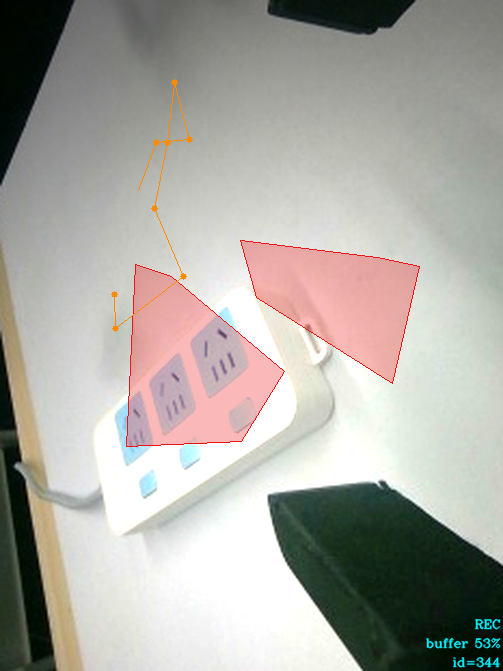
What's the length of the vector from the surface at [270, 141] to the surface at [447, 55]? About 10.0 centimeters
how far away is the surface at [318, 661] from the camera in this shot About 21.4 centimeters
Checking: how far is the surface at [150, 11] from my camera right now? About 36.1 centimeters
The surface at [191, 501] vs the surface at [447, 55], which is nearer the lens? The surface at [447, 55]
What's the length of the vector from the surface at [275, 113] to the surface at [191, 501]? About 22.0 centimeters
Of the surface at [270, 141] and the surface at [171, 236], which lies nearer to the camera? The surface at [270, 141]
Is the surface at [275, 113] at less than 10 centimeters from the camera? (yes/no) No
